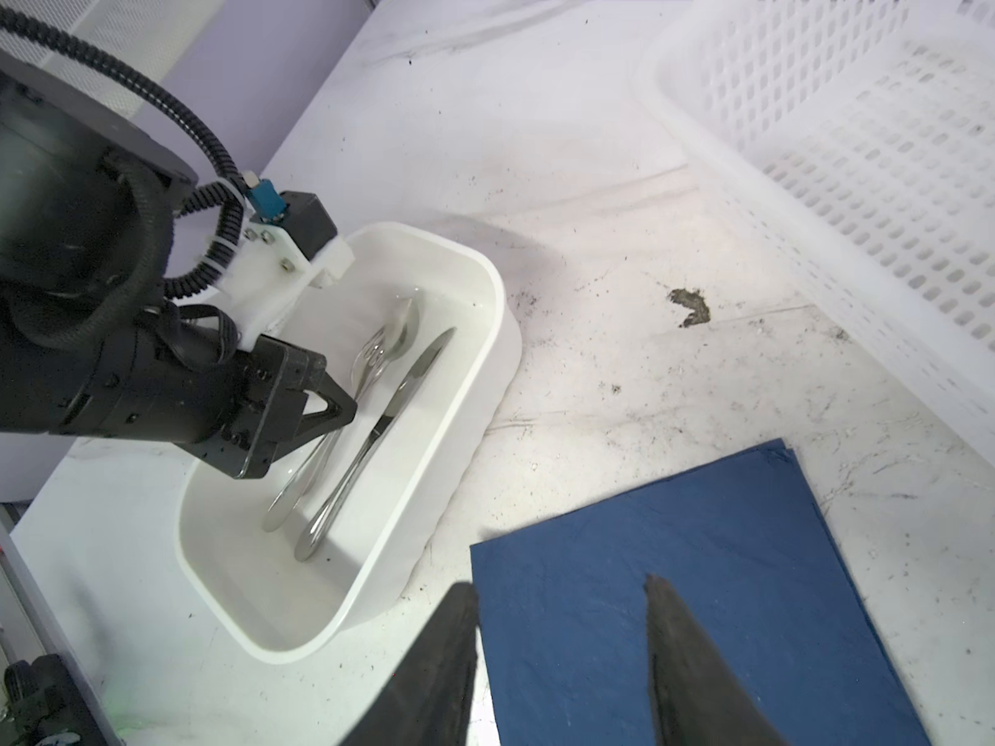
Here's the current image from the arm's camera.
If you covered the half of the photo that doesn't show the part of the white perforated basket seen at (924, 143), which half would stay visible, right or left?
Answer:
right
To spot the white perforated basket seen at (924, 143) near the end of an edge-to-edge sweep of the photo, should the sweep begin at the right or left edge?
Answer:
left
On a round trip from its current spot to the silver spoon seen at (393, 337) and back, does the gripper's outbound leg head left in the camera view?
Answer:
yes
